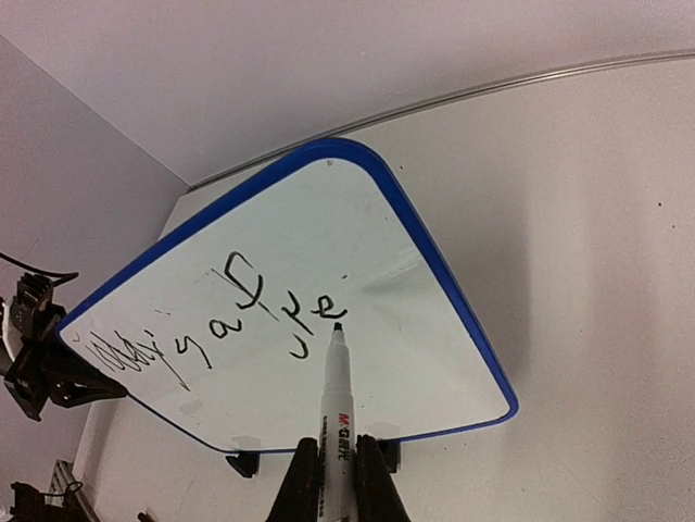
Prompt: For this image, determine the depth of the spot at (395, 265). (in cm) Round it.
Response: Roughly 14 centimeters

Prompt: Work out how far the spot at (258, 129) is from the spot at (81, 458). (in cm) Round it.
Response: Roughly 76 centimeters

Prompt: How far into the scene is the spot at (485, 204), counting from the camera in cm? Round it.
Response: Roughly 33 centimeters

Prompt: Estimate, in the real 3D scene, the distance from the spot at (595, 134) to the spot at (485, 204). (in cm) Round it.
Response: Roughly 14 centimeters

Prompt: Determine whether the spot at (595, 134) or the spot at (81, 458) is closer to the camera.
Response: The spot at (595, 134)

Prompt: is the camera less than 49 centimeters away from the spot at (258, 129)
True or false?
Response: False

